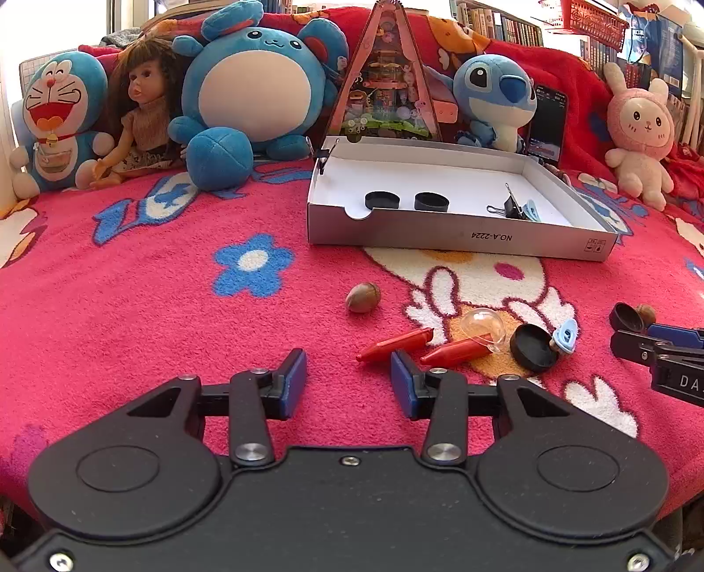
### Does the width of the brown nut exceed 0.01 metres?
Yes

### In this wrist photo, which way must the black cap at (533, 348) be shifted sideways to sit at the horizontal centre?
left

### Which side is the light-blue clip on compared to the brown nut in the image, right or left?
right

